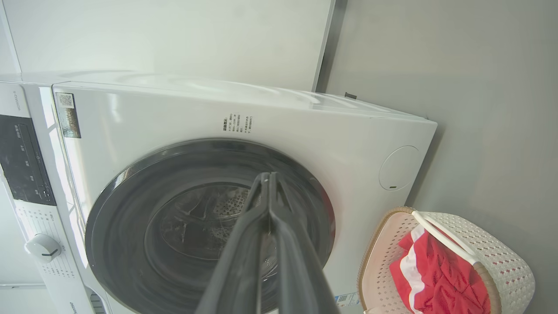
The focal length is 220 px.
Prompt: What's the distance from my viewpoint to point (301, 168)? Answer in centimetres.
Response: That's 40.0 centimetres.

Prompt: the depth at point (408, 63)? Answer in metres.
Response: Estimated at 0.571 metres.

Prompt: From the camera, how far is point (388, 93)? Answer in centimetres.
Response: Maybe 64.0 centimetres.

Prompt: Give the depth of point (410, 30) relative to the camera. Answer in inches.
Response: About 22.2 inches.

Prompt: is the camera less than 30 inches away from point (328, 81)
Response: Nope.

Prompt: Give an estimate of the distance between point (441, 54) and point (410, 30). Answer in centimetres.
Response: ~14.2 centimetres

